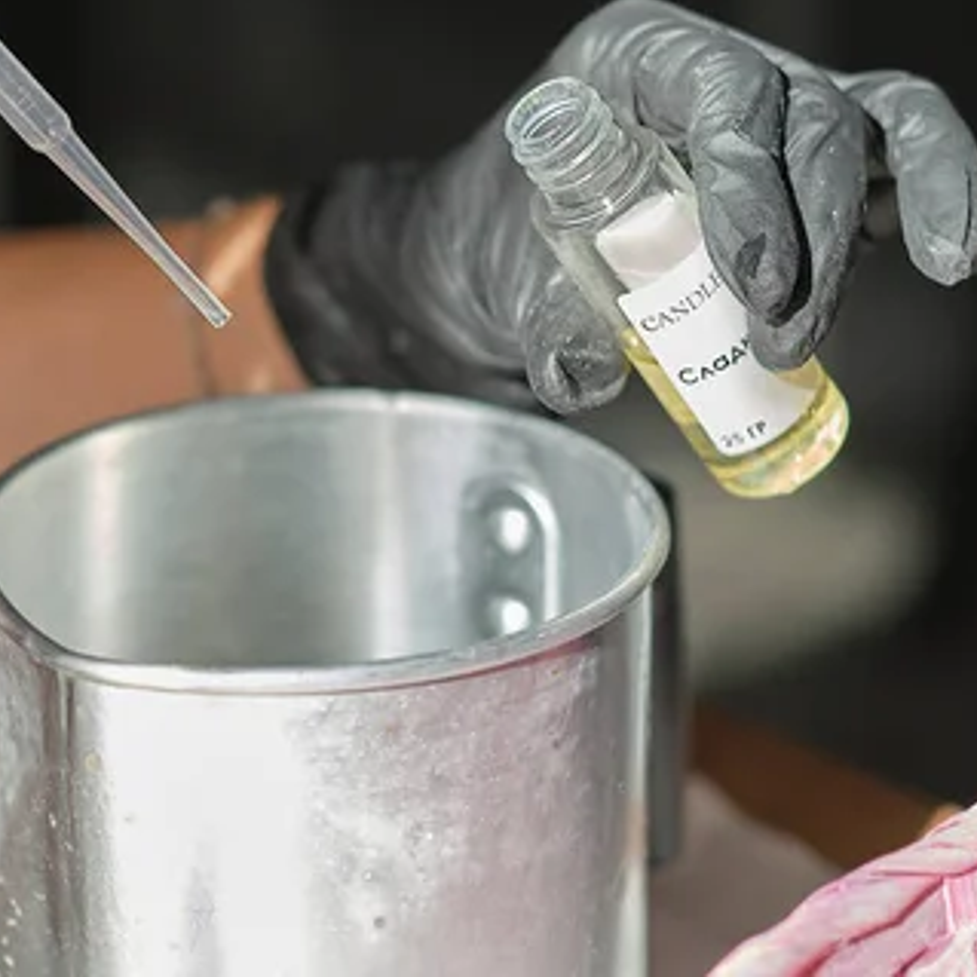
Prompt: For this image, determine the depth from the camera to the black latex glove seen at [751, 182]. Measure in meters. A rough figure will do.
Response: 0.60 m

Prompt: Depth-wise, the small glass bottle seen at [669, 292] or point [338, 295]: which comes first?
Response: the small glass bottle seen at [669, 292]

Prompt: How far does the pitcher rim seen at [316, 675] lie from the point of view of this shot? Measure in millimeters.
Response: 543 mm

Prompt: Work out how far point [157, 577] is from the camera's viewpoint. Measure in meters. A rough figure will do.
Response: 0.67 m

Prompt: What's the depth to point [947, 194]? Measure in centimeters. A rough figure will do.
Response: 62 cm

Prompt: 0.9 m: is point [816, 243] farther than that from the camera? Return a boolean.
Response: false

